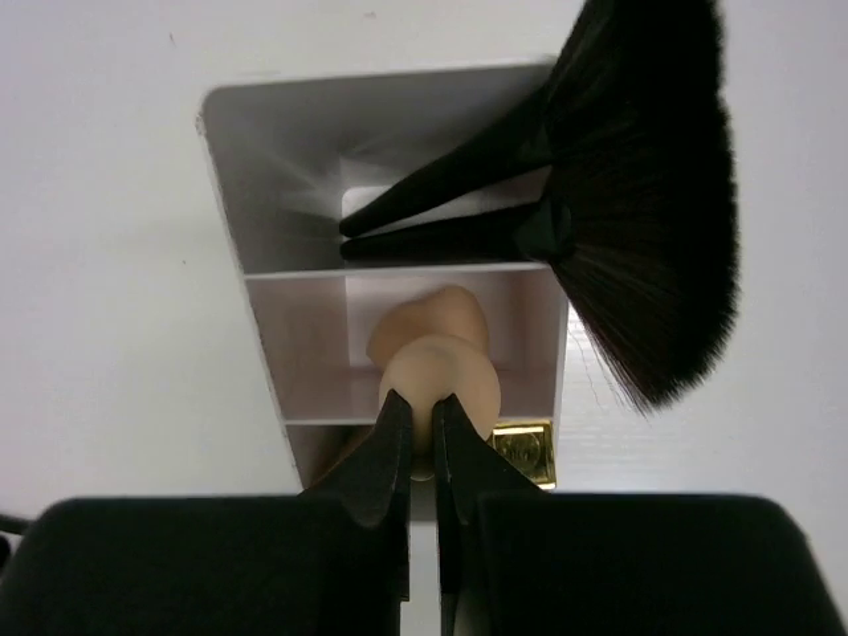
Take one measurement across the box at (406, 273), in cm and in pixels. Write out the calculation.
Physical size: about 8.2 cm
Edge pixels: (245, 287), (527, 263)
Size in pixels = sqrt((527 - 245)^2 + (287 - 263)^2) = 283 px
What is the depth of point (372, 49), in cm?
25.3
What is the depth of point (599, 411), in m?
0.261
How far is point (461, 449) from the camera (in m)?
0.097
